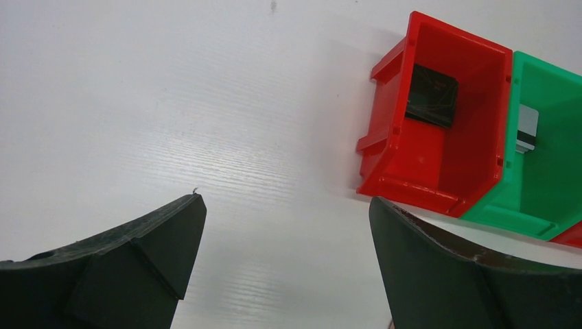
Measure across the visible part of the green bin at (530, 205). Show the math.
Physical span: about 18.2 cm
Opposite edges: (517, 231), (569, 71)
Apparent span = sqrt((569 - 517)^2 + (231 - 71)^2) = 168 px
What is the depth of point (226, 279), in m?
0.29
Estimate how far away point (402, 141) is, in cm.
34.7
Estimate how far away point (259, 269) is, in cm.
29.6
